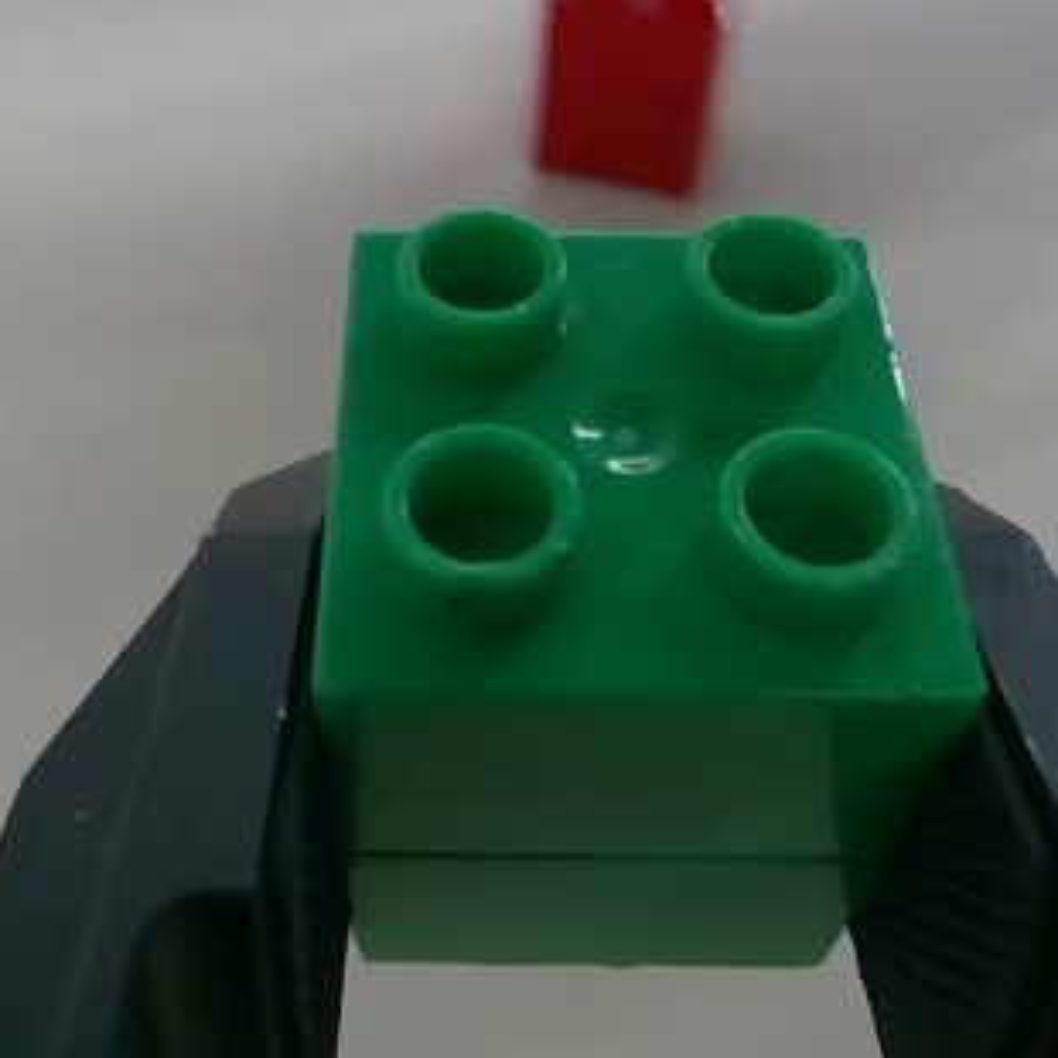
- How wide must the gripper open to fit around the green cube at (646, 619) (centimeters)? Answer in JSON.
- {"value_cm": 3.3}
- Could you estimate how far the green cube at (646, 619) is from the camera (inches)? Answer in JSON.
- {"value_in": 2.7}
